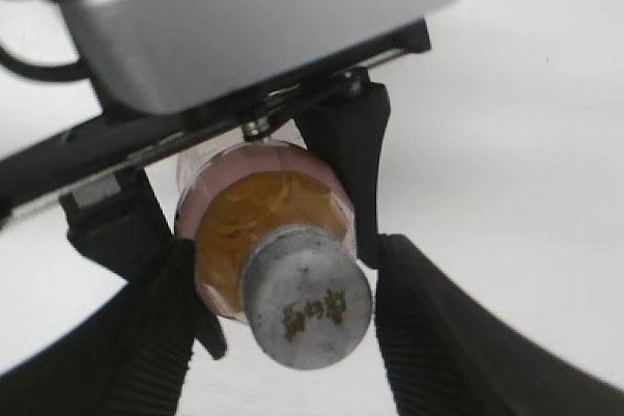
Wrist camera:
How far left or right of the fingertips is the grey cap at <307, 300>? [centimeters] Use signs: + is right.

0.4

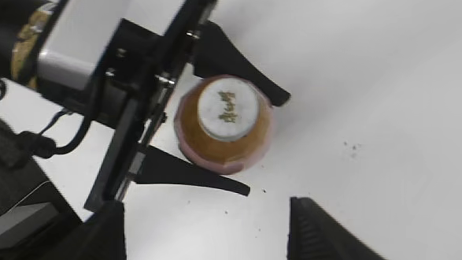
How far left or right of the fingertips is the bottle at <225, 124>? [centimeters] Use signs: + is right.

0.9

